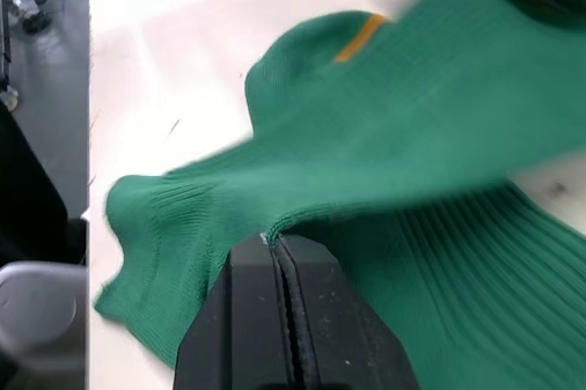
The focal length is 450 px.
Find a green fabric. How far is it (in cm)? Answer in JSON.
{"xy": [411, 238], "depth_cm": 13.0}
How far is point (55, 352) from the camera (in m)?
0.295
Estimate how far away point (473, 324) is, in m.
0.120
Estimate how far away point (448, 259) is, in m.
0.128
